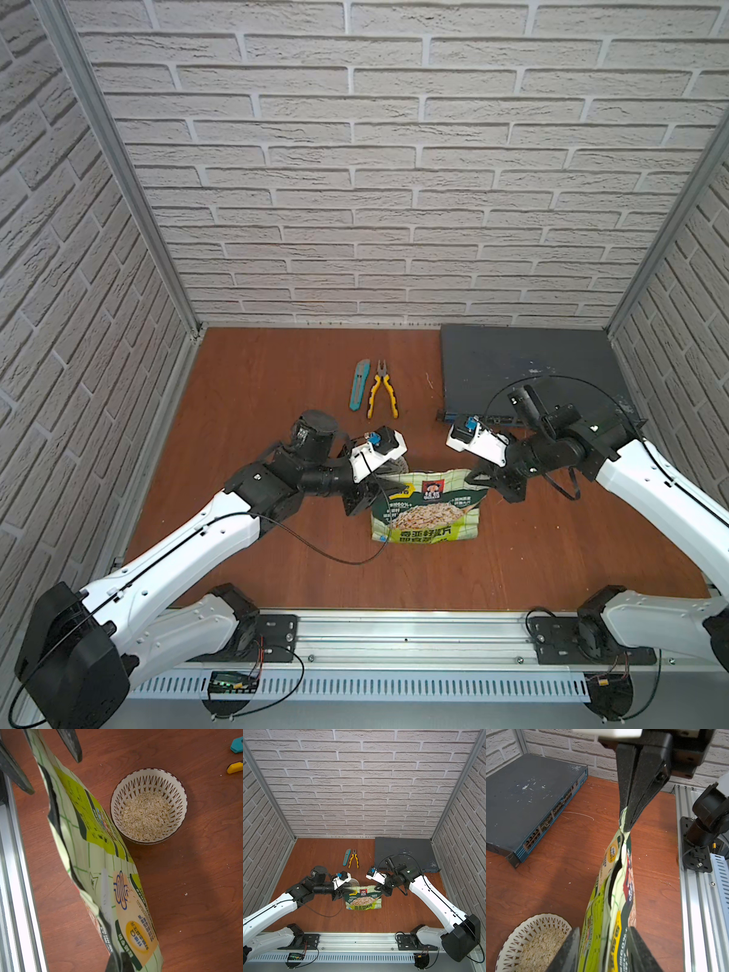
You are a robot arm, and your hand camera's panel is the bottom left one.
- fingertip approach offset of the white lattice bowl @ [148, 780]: 24.0 cm
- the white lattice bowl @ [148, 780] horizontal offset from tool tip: right: 4.3 cm
